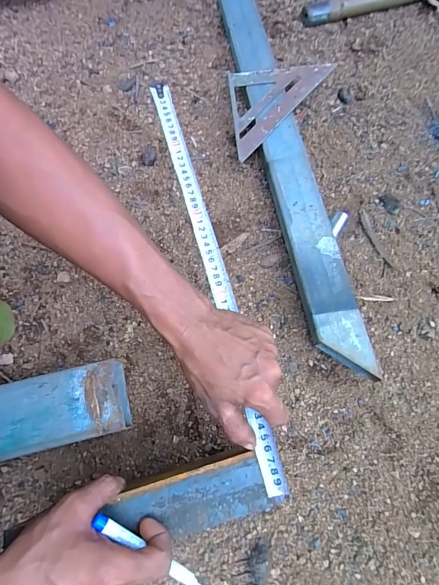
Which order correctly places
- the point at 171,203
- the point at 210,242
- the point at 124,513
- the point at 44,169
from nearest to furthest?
the point at 44,169
the point at 124,513
the point at 210,242
the point at 171,203

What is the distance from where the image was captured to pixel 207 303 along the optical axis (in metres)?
0.316

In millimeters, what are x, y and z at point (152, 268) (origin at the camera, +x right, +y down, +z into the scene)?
(-57, -21, 293)

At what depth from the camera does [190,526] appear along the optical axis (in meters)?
0.301

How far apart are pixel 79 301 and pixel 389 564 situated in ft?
1.585

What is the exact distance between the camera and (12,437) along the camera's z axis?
1.212 feet

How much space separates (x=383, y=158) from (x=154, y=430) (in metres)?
0.548

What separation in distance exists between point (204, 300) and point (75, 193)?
0.137 meters

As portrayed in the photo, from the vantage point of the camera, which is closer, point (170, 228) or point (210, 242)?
point (210, 242)

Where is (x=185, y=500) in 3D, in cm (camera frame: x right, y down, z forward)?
(-3.1, 18.7, 30.9)

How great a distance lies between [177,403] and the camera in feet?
1.424

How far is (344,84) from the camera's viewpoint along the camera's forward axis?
0.616 m

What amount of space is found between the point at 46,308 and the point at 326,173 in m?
0.468

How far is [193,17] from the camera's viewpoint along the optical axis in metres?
0.667

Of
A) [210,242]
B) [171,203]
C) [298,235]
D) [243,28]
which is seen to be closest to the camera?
[210,242]

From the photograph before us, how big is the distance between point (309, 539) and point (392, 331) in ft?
0.903

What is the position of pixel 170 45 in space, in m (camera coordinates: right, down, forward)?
(-0.091, -0.456, 0.633)

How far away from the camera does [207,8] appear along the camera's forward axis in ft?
2.204

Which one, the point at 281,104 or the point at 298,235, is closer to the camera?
the point at 298,235

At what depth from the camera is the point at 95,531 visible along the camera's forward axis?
27.4 centimetres

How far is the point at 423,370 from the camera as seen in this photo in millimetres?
456

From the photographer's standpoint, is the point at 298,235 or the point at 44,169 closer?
the point at 44,169
